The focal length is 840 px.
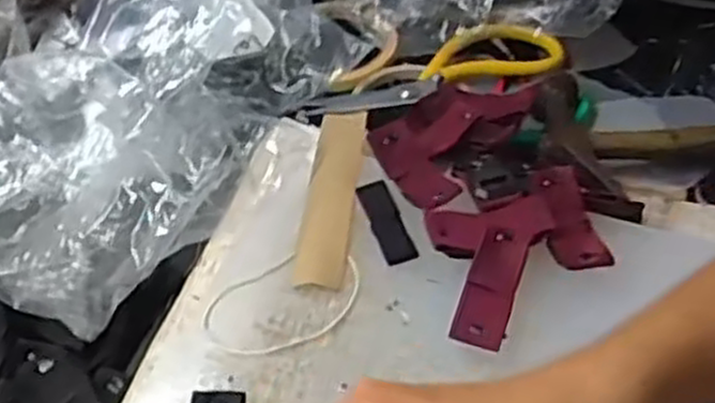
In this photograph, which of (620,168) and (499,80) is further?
(499,80)

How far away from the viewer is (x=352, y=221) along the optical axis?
47.0cm

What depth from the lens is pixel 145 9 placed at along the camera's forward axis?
56.7 cm

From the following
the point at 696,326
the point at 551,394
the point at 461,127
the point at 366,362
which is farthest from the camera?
the point at 461,127

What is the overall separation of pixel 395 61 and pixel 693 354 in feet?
1.13

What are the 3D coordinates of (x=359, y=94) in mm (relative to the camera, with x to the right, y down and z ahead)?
(1, -74, 585)

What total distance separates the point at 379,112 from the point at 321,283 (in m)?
0.16

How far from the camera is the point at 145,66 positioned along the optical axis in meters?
0.56

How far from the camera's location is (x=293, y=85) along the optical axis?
581 mm

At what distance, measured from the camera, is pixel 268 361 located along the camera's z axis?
414 mm

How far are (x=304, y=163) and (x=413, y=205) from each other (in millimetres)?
70

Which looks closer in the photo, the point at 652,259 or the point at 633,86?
the point at 652,259

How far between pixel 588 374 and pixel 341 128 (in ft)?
0.86

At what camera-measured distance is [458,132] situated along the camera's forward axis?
514 millimetres

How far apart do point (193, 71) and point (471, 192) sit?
20.3cm

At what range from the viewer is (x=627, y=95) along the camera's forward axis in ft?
1.92

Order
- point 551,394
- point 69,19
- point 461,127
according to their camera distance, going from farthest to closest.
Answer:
point 69,19 > point 461,127 > point 551,394

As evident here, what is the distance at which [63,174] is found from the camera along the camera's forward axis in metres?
0.51

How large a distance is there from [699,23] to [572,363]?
0.42 m

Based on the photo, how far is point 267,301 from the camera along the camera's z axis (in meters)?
0.44

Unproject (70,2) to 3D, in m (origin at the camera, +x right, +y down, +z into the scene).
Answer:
(-0.195, -0.135, 0.572)

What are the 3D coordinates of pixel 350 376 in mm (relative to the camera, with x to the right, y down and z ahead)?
(-3, 85, 408)

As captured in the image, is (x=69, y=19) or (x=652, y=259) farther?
(x=69, y=19)
